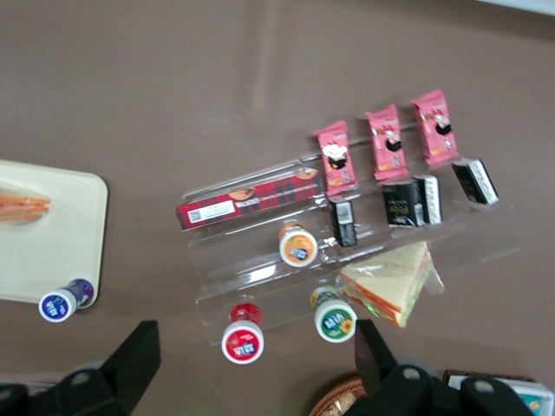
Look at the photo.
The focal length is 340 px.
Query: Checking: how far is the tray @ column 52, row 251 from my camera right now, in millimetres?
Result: 641 millimetres
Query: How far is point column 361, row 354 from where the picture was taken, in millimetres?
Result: 127 millimetres
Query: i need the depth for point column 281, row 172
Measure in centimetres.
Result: 63.8 centimetres
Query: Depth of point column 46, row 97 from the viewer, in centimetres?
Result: 61.1 centimetres
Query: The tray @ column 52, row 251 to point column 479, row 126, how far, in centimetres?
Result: 87.0 centimetres
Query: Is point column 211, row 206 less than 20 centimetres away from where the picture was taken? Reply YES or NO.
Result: NO
